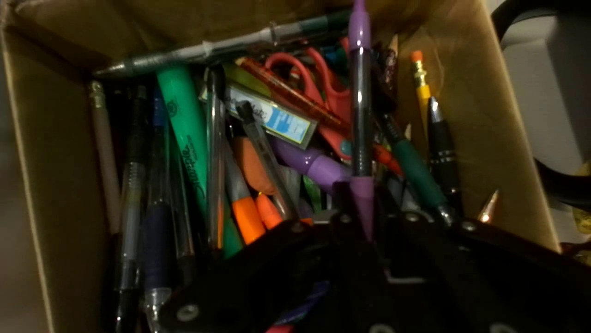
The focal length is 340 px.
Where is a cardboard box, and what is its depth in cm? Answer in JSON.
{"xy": [64, 35], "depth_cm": 14.6}
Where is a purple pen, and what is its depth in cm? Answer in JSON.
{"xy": [315, 165], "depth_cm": 18.3}
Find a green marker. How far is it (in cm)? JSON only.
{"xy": [185, 114], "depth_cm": 18.3}
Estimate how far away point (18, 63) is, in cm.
12.7
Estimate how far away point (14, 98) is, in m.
0.121
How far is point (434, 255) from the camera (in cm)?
9.7
